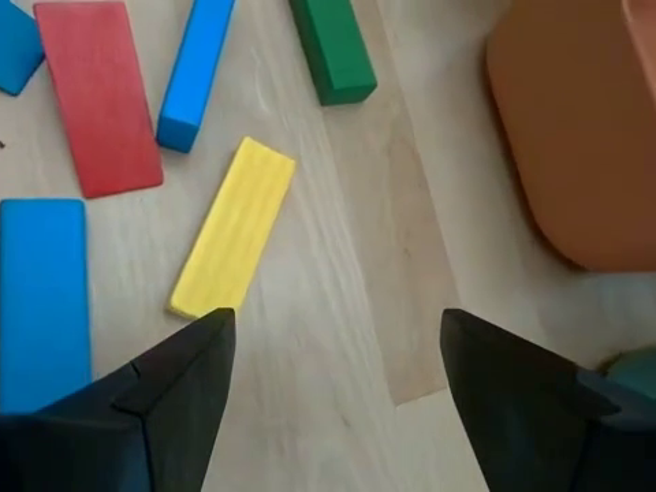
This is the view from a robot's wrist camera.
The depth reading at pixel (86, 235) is six inches.
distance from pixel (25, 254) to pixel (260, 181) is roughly three inches
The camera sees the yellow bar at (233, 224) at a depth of six inches.
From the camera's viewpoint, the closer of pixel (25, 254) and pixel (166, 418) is pixel (166, 418).
